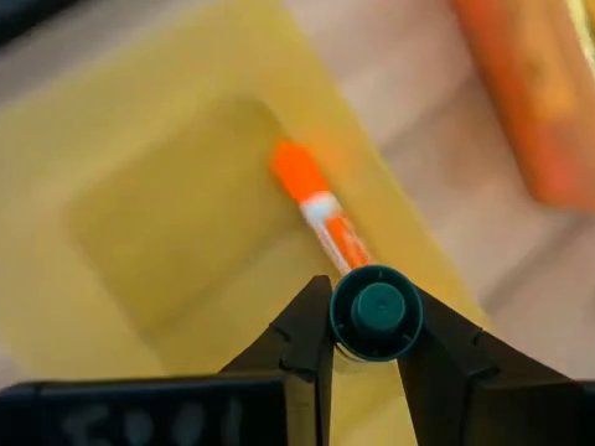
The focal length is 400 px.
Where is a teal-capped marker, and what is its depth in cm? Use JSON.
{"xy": [376, 301], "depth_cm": 8.1}
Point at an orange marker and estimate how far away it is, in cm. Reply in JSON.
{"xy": [296, 171], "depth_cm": 18.3}
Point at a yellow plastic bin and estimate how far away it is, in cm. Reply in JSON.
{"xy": [125, 248], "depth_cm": 18.1}
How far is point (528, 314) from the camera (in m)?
0.22
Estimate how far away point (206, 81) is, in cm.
19.0
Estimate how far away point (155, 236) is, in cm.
18.4
